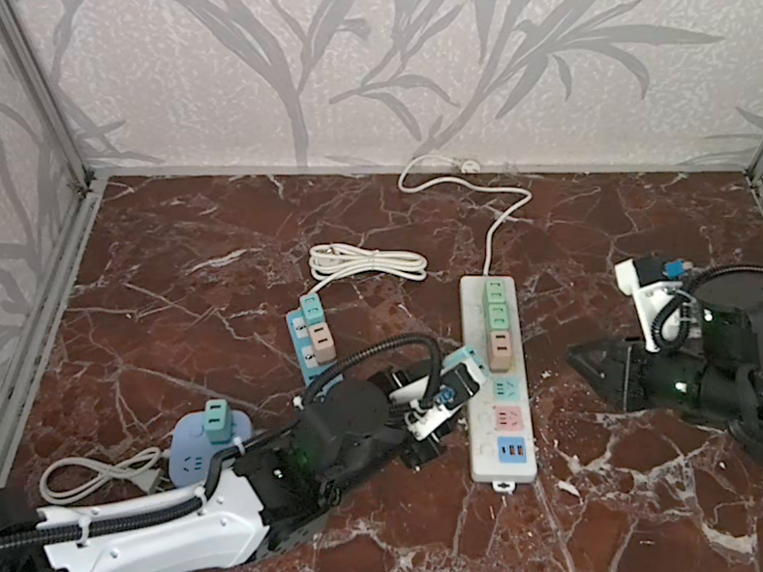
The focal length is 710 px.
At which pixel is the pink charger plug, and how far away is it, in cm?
(322, 337), 95.7 cm
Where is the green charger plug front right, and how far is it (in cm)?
(495, 298), 99.8 cm
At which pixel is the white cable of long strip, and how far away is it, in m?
(529, 195), 1.185 m
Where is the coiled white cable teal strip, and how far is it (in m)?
(326, 261), 1.092 m
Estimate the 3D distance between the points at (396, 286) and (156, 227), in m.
0.413
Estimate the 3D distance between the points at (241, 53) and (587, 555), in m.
0.852
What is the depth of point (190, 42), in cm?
109.5
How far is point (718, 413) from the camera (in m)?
0.606
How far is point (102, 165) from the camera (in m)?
1.281
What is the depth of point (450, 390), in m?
0.647
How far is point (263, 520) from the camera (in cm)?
57.6
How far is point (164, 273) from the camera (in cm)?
111.8
